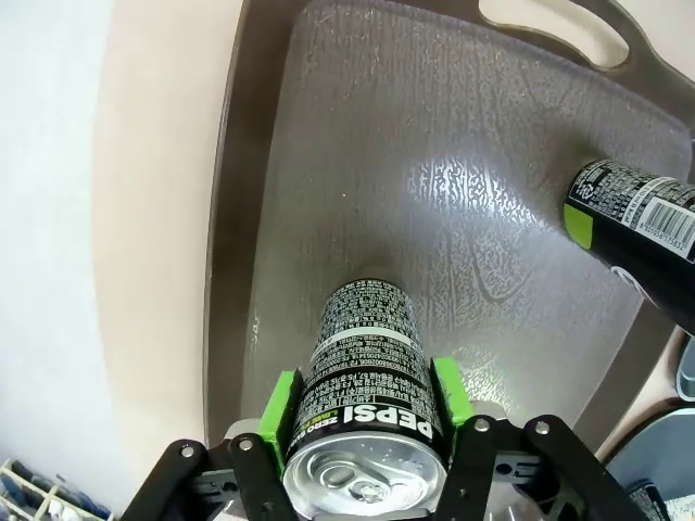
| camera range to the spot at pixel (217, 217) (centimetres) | 17.7 |
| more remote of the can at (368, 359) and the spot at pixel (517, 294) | spot at pixel (517, 294) |
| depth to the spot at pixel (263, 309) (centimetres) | 22.3 |
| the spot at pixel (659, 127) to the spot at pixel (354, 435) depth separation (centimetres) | 6.8 |
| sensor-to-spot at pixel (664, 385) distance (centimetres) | 24.3 |
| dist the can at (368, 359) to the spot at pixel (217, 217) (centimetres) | 9.8 |
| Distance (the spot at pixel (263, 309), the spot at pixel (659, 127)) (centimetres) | 26.1 |
